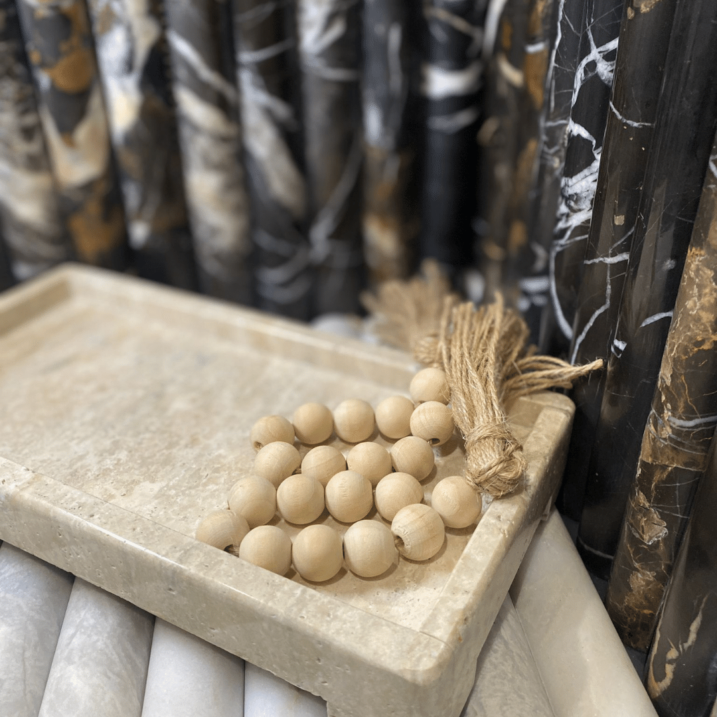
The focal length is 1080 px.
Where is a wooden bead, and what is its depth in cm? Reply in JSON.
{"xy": [418, 531], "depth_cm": 38.3}
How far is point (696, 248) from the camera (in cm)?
35.3
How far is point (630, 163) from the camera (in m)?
0.38
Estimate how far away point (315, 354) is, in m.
0.50
